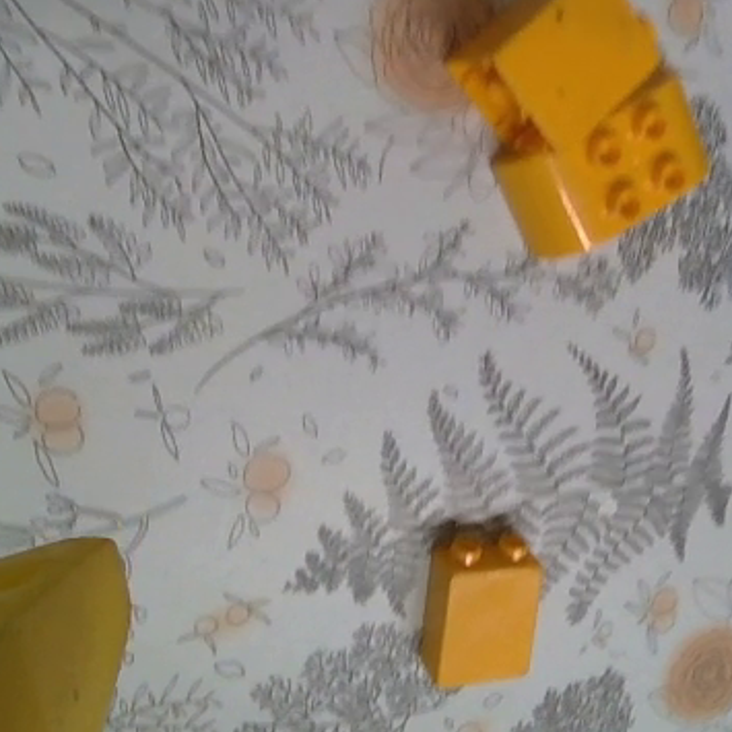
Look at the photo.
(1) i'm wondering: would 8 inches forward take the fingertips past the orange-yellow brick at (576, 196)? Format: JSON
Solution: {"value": true}
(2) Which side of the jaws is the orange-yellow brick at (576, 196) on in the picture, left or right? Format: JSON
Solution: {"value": "right"}
